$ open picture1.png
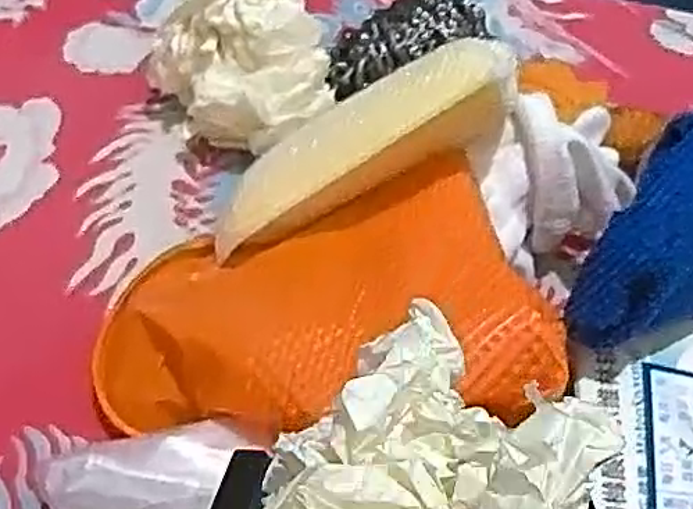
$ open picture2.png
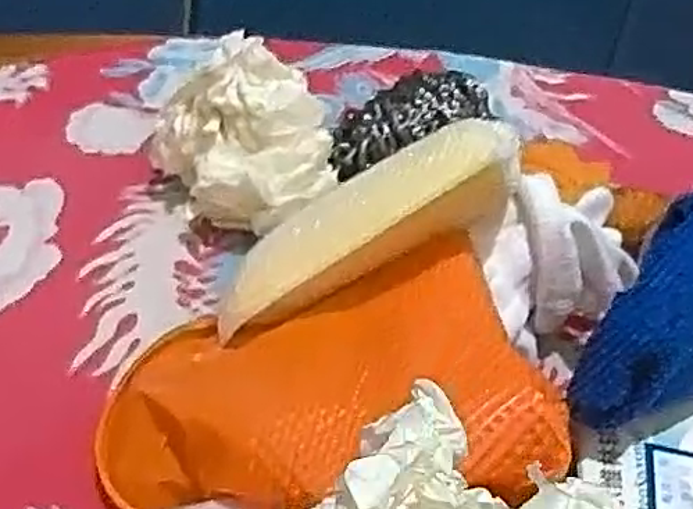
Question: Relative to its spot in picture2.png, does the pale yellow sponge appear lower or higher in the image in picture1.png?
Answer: higher

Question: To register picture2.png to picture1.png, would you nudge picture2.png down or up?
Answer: up

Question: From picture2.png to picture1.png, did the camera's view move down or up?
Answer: down

